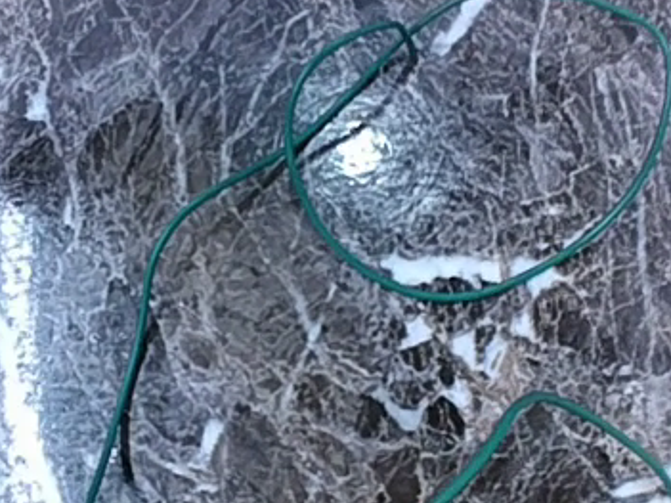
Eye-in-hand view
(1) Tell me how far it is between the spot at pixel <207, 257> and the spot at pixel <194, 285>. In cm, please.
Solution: 0.7 centimeters
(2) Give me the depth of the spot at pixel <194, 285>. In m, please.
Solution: 0.140 meters
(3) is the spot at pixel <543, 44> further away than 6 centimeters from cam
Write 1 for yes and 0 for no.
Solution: 1
